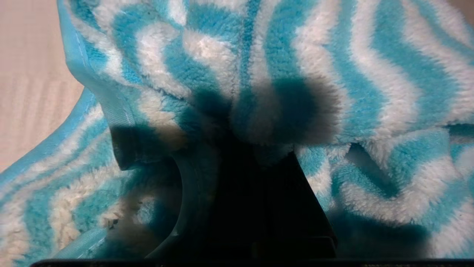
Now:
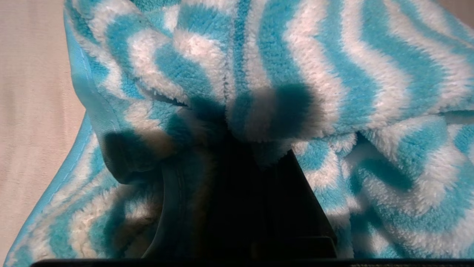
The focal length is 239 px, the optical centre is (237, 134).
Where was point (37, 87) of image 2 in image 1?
out of view
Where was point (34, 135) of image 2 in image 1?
out of view
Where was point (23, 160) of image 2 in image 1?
out of view
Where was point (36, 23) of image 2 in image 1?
out of view
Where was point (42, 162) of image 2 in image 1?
out of view
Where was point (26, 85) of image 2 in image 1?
out of view
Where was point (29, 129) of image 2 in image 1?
out of view
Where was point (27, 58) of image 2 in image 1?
out of view
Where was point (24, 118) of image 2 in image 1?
out of view
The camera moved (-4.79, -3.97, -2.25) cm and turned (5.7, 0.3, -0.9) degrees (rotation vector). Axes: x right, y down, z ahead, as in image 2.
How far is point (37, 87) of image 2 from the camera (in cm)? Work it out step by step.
Match in image 1: out of view, so can't triangulate
Estimated depth ≈ 11.6 cm
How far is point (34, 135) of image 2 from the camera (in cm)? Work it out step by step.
Match in image 1: out of view, so can't triangulate
Estimated depth ≈ 11.4 cm
